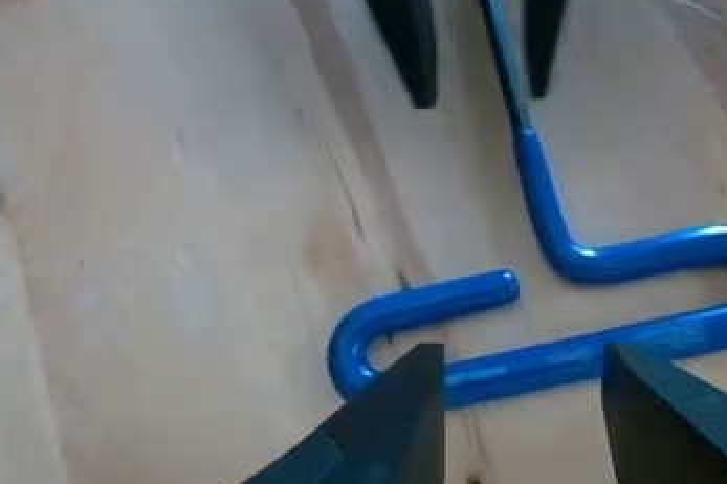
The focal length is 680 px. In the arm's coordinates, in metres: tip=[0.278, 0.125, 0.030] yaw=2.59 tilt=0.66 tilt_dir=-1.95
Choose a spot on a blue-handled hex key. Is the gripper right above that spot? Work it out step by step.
Blue-handled hex key: pixel (715, 327)
Going straight down, the gripper lands at: (540, 396)
Gap right in the image ~ 0.038 m
Gap up in the image ~ 0.014 m
Image right, in the arm's axes = (cos(yaw), sin(yaw)) = (cos(2.59), sin(2.59)) = (-0.852, 0.524)
Image up, in the arm's axes = (-sin(yaw), cos(yaw)) = (-0.524, -0.852)
Move = gap right * image right + gap up * image up = 0.038 * (-0.852, 0.524) + 0.014 * (-0.524, -0.852) = (-0.040, 0.008) m
Goal = tip + move = (0.278, 0.125) + (-0.040, 0.008) = (0.238, 0.133) m
Distance to move = sqrt((-0.040)**2 + 0.008**2) = 0.041 m
Lined up (within 0.02 m)? 0.041 >= 0.02, so no
